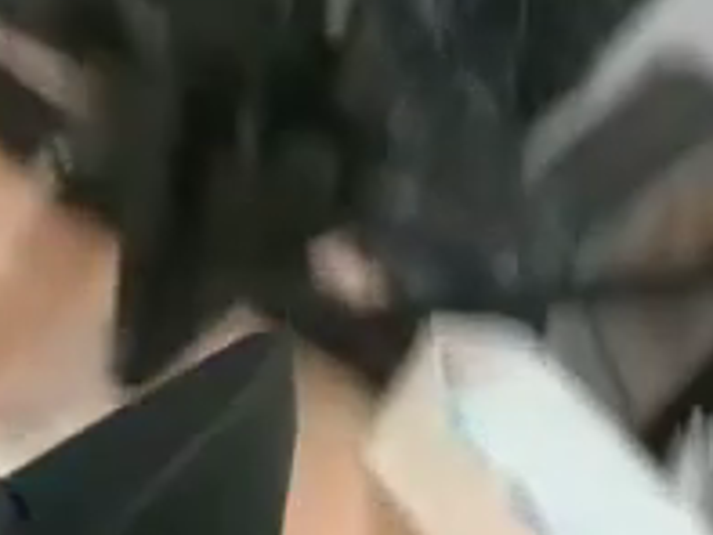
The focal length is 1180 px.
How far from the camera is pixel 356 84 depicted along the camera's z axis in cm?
32.0

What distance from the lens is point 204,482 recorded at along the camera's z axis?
3.27 inches

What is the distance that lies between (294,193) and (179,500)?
24.1cm

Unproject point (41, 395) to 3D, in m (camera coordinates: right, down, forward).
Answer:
(-0.134, 0.054, 0.533)

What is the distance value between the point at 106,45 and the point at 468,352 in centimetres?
39.0

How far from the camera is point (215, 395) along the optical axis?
0.091 metres

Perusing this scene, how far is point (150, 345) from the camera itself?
332mm

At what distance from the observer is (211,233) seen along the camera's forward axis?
1.070 feet

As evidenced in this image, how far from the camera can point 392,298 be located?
0.758 metres

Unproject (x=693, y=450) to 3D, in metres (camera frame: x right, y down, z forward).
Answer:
(0.220, 0.119, 0.757)

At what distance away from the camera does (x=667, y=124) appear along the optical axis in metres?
2.450

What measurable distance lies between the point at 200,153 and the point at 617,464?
1.408 ft

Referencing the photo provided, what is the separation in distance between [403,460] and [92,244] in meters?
0.210

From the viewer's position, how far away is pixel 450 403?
25.11 inches

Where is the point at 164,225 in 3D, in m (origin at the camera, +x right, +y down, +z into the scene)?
(-0.051, -0.012, 0.331)

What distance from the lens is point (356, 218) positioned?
31.8cm
